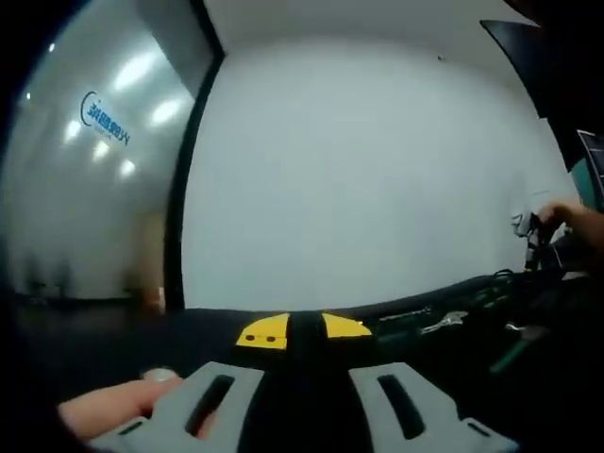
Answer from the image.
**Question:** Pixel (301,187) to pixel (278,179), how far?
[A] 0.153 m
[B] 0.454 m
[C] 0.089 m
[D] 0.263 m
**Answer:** C

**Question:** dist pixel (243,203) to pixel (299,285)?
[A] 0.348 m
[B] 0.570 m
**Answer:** A

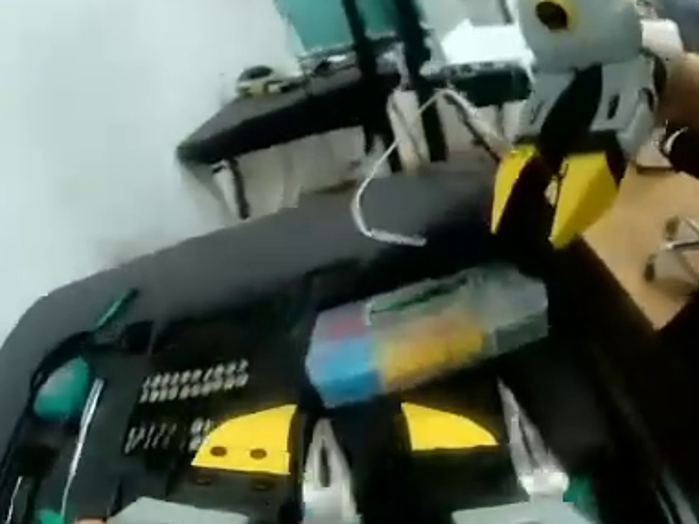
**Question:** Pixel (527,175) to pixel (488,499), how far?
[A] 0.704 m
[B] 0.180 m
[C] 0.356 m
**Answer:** B

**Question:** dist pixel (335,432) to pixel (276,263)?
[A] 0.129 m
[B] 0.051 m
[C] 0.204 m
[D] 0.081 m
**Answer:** C

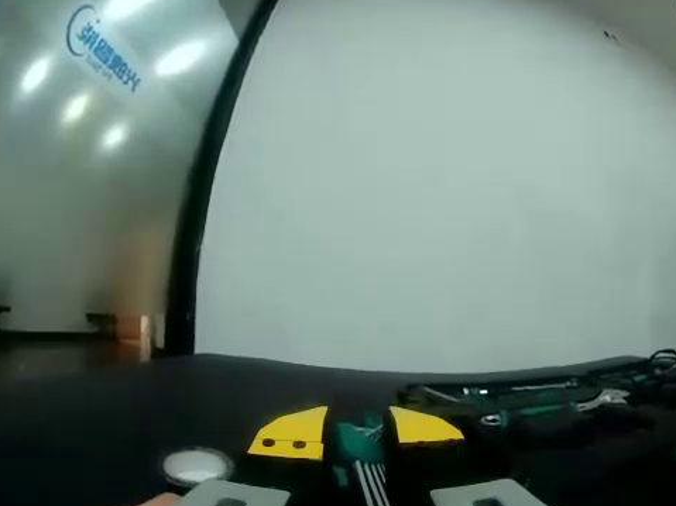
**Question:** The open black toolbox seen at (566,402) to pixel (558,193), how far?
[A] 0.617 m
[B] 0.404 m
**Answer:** A

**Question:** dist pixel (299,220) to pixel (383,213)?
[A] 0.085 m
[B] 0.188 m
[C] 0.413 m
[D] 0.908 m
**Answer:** B

